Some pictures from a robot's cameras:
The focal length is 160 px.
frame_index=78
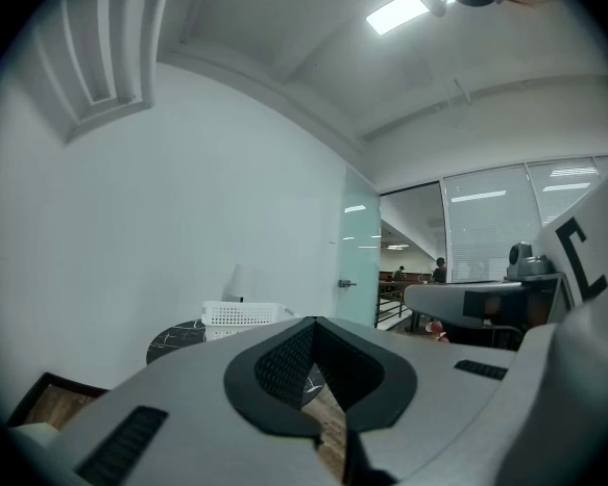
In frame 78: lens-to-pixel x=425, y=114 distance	1.67 metres
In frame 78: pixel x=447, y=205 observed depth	1.42 metres
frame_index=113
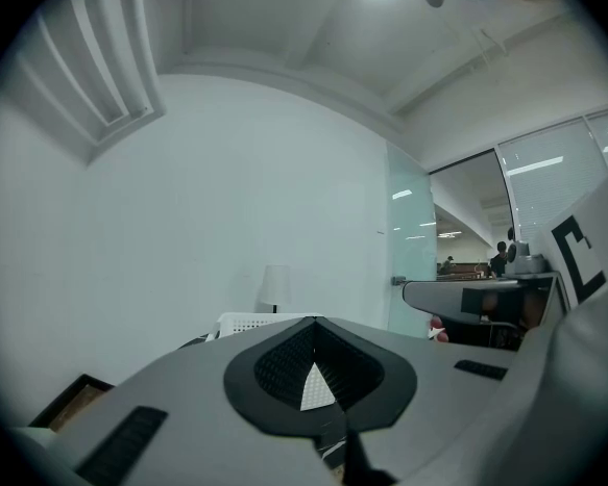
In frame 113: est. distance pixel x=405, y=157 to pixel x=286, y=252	1.61 metres
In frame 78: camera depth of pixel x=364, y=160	2.46 metres
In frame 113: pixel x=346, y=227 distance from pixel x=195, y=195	1.02 metres
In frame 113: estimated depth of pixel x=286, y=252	0.97 metres
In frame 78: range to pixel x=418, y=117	1.75 metres
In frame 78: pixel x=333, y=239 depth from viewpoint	1.60 metres
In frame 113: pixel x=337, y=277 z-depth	1.07 metres
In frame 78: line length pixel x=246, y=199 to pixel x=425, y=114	3.00 metres
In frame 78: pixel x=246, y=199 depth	1.10 metres
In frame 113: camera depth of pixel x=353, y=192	1.19 metres
